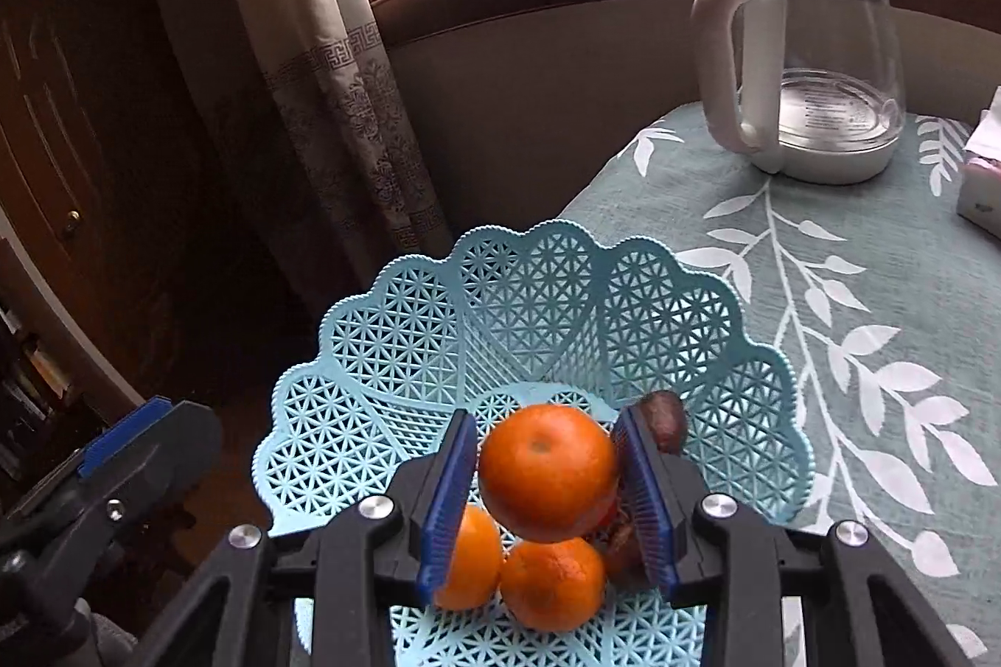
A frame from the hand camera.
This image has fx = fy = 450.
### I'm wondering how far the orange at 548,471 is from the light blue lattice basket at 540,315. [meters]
I'd say 0.134 meters.

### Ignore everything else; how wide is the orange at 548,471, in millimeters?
Close to 34 millimeters.

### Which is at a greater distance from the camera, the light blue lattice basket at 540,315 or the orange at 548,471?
The light blue lattice basket is deeper.

